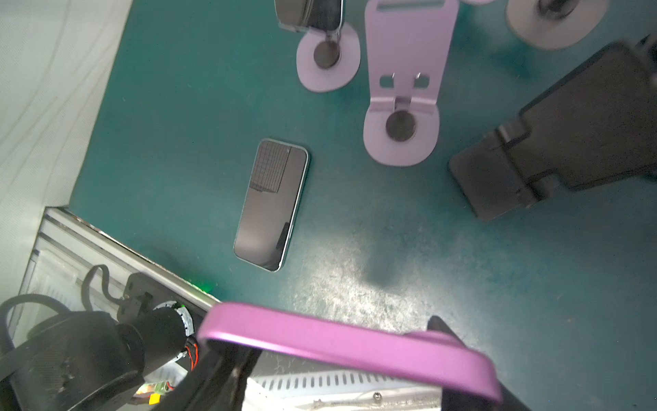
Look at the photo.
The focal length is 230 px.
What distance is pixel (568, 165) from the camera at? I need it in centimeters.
Approximately 16 cm.
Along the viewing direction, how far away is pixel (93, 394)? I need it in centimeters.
That's 18 cm.
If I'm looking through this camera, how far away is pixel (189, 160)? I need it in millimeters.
I'd say 331 mm.
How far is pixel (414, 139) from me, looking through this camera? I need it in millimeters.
I'd say 258 mm.
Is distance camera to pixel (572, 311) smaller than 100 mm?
Nope
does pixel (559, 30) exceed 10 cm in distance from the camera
Yep
